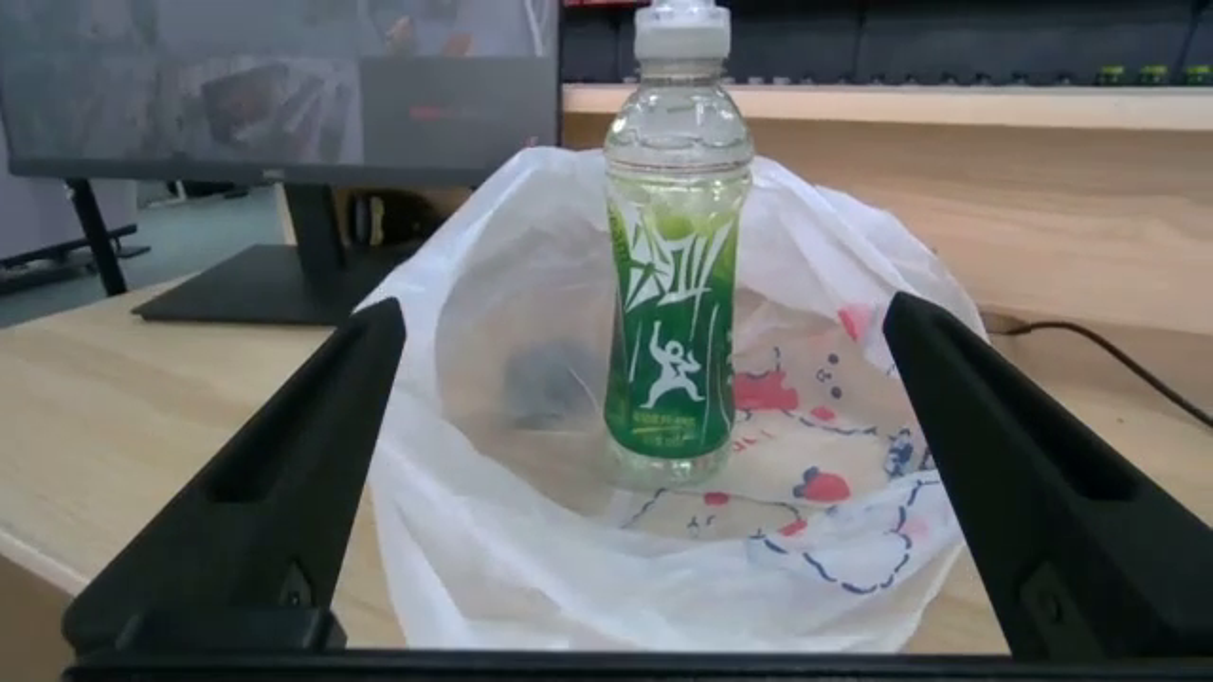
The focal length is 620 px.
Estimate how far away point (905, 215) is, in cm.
52.9
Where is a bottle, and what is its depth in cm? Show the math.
Pixel: (679, 148)
Endpoints: (612, 243), (735, 244)
Apparent span = sqrt((735 - 612)^2 + (244 - 243)^2) = 123 px
Physical span: about 5.5 cm
Depth = focal length * physical span / apparent span = 620 * 5.5 / 123 = 27.7 cm
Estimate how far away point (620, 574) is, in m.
0.235
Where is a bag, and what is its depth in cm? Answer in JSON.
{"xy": [789, 557], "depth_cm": 24.6}
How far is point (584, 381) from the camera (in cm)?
38.2
